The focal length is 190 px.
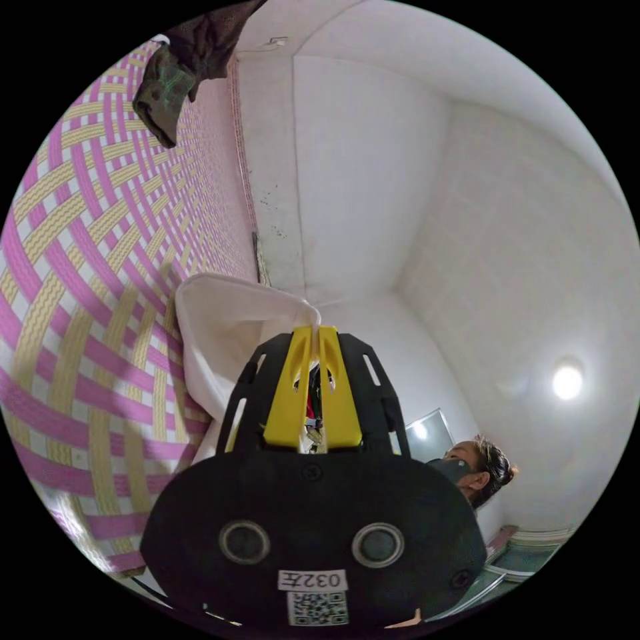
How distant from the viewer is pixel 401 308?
3.02m

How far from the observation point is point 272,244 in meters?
1.99

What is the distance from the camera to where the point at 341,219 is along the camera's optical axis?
197.2 cm

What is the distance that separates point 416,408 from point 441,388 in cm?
50.8

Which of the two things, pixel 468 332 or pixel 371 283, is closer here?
pixel 468 332

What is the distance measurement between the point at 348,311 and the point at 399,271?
3.635 feet

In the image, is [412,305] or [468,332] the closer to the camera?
[468,332]

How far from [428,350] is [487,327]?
39.26 inches

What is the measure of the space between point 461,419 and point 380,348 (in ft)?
5.36

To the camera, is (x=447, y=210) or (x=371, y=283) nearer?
(x=447, y=210)

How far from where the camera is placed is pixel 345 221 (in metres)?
2.00

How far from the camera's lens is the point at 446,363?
2495mm

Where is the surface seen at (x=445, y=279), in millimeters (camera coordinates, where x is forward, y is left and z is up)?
(2203, -1693, 656)

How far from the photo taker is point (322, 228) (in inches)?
79.02

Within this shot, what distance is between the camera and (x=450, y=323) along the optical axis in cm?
230.0

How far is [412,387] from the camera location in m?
2.32

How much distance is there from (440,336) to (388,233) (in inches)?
66.46

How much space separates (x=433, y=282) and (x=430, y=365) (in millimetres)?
1215

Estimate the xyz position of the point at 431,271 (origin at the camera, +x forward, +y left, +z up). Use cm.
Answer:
(240.3, -159.8, 80.5)

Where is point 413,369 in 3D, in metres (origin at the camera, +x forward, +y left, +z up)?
(2.456, -1.304, -0.595)

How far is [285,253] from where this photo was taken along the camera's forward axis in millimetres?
2120
